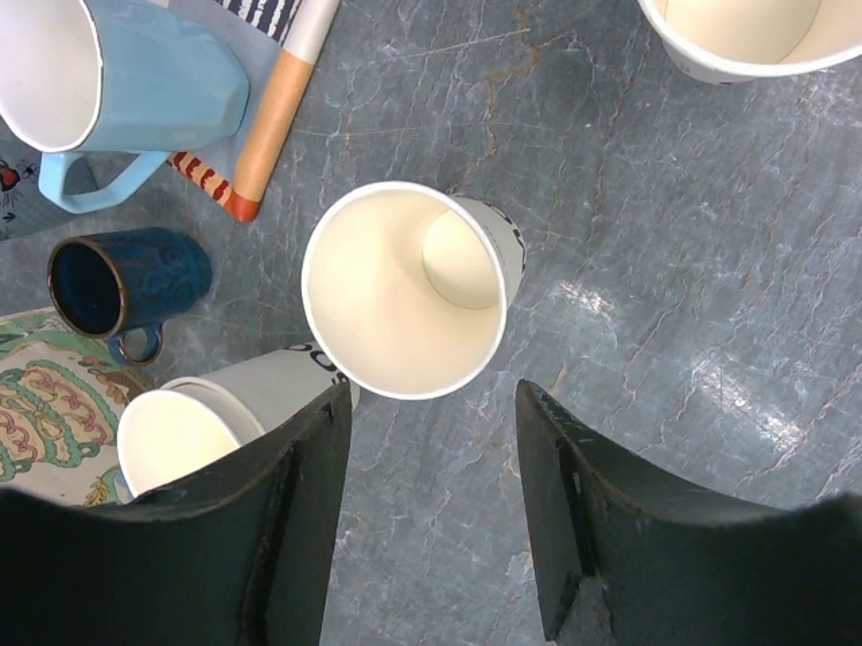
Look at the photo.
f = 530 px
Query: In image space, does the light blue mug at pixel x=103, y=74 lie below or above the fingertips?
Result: Above
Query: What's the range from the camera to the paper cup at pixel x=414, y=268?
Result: Around 0.305 m
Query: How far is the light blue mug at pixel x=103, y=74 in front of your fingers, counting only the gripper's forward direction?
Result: Around 0.149 m
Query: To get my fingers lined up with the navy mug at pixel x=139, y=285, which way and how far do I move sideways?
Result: Left by 0.179 m
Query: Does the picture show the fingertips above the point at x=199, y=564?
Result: Yes
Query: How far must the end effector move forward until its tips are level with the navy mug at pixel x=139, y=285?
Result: Around 0.140 m
